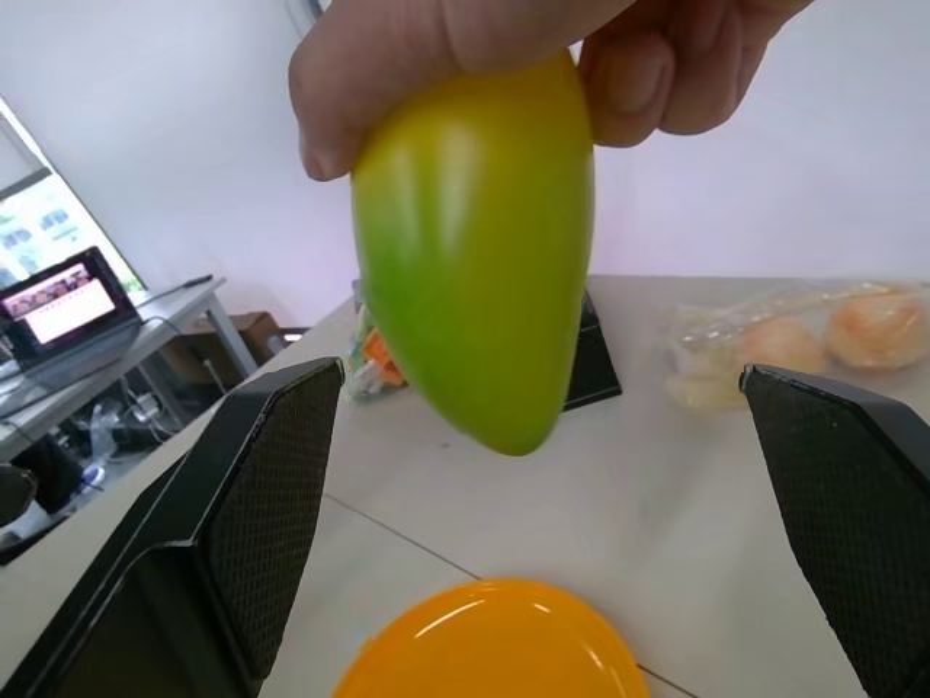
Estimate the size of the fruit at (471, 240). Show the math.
Physical size ≈ 7.0 cm
Edges: (470, 436), (473, 74)
Size in pixels = √((473 - 470)² + (436 - 74)²) = 362 px
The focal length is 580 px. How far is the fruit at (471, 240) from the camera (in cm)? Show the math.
Distance from the camera = focal length · physical size / size in pixels = 580 · 7.0 / 362 = 11.2 cm
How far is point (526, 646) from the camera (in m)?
0.334
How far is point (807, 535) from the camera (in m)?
0.083
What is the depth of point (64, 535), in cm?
65.8
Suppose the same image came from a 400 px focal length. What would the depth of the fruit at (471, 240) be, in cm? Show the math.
Distance from the camera = focal length · physical size / size in pixels = 400 · 7.0 / 362 = 7.7 cm
